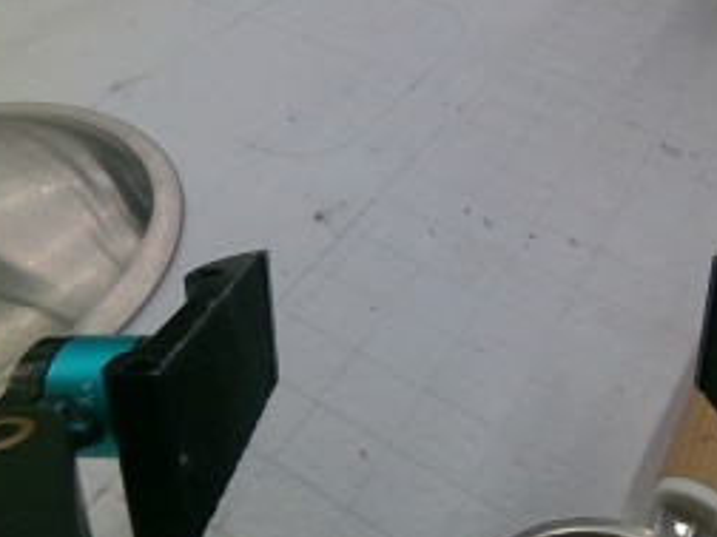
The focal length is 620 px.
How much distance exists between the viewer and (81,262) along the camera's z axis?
0.204 meters

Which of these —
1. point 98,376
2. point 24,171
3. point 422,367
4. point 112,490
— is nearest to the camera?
point 98,376

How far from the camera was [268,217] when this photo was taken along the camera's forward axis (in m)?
0.222

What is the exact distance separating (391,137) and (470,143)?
0.107ft

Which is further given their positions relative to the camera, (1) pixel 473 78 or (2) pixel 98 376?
(1) pixel 473 78

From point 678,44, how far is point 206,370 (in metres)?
0.314

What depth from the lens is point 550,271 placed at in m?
0.203

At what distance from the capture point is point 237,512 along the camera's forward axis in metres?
0.155

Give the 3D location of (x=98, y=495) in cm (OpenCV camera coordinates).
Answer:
(-6.1, 5.4, 15.3)

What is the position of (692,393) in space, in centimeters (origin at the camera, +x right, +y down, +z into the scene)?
(9.1, 3.4, 15.9)

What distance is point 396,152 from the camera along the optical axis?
0.244 metres

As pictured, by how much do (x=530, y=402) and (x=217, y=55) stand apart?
212 millimetres

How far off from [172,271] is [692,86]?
9.62 inches

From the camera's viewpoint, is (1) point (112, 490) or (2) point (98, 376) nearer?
(2) point (98, 376)

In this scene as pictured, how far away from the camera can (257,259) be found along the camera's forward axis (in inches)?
4.00

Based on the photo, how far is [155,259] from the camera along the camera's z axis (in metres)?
0.206

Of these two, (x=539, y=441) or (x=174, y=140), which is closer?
(x=539, y=441)

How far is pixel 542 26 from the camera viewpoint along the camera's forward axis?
309mm

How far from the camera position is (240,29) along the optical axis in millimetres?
305

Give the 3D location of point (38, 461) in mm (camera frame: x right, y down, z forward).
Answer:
(-30, 18, 63)

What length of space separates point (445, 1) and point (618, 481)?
0.264 m

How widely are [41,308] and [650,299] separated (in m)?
0.189

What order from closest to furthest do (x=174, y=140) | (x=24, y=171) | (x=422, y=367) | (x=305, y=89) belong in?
(x=422, y=367), (x=24, y=171), (x=174, y=140), (x=305, y=89)
